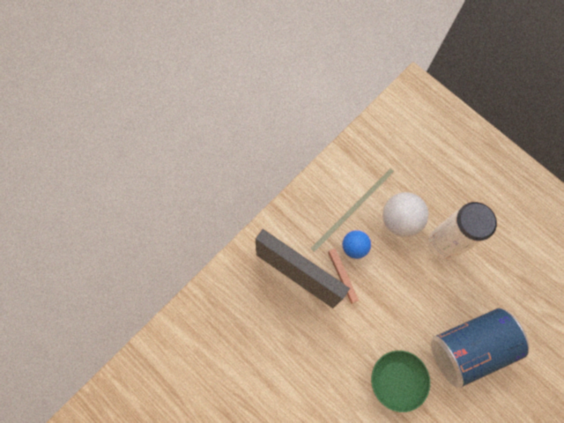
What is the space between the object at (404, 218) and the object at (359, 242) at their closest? 3.1 centimeters
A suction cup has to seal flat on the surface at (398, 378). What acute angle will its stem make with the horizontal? 90°
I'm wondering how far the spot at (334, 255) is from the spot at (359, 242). 4.5 centimeters
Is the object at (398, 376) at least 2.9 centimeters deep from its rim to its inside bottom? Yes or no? No
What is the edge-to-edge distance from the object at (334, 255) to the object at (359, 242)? 1.0 centimeters
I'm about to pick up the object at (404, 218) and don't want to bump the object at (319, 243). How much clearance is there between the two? 3.4 centimeters
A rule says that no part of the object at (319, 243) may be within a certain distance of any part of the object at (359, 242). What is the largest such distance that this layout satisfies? 2.1 centimeters
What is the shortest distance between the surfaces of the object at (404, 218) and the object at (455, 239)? 1.6 centimeters
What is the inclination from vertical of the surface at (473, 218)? 90°
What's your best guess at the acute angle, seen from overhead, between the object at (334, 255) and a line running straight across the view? 67°
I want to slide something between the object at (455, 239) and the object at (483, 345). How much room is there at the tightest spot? 8.8 centimeters
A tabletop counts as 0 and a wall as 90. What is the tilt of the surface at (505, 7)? 90°
